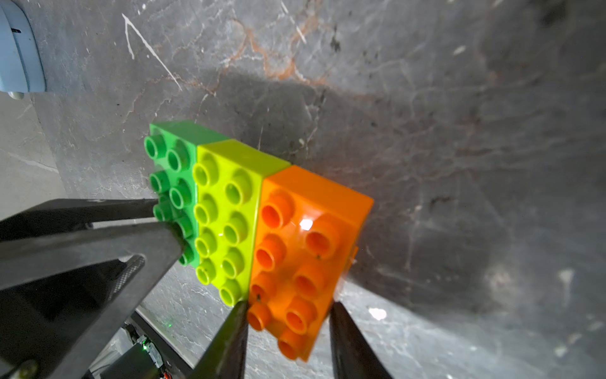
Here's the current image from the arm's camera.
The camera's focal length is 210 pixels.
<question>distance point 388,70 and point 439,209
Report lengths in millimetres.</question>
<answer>49 millimetres</answer>
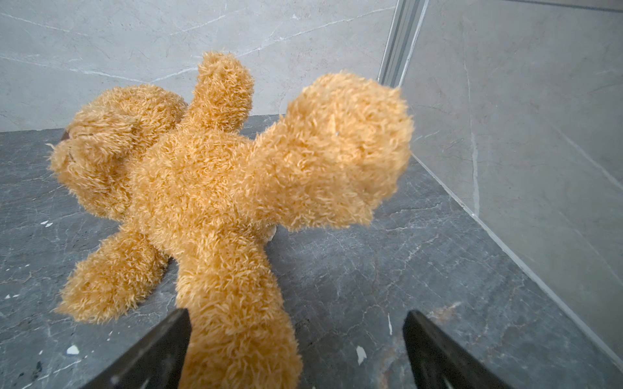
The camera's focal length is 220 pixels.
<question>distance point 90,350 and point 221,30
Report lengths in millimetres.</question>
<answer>407 millimetres</answer>
